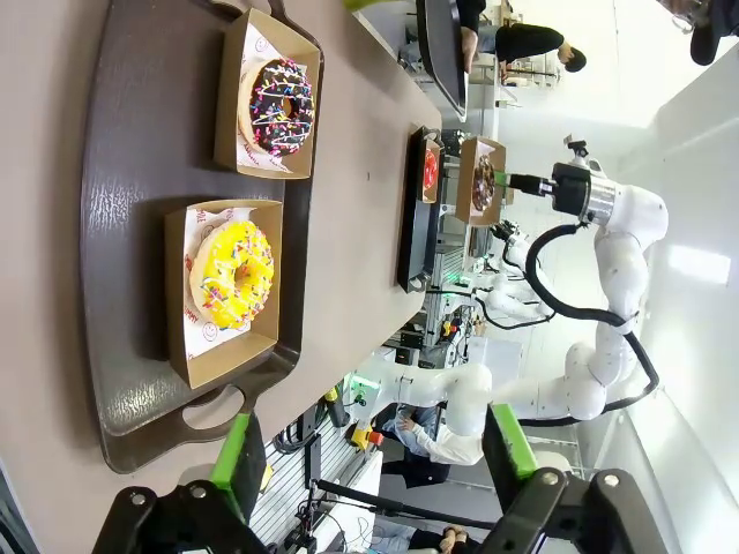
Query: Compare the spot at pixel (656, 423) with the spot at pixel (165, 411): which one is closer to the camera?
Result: The spot at pixel (165, 411).
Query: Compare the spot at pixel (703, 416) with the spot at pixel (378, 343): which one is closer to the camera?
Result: The spot at pixel (378, 343).
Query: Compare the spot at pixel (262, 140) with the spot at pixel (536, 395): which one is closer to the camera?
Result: The spot at pixel (262, 140).
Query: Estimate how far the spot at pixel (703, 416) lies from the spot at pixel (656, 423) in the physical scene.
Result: 77.8 cm.
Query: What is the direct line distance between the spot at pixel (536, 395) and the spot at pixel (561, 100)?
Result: 440.3 cm.
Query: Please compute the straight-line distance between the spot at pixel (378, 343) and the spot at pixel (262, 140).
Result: 59.9 cm.
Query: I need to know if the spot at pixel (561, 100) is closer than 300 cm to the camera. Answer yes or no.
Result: No.
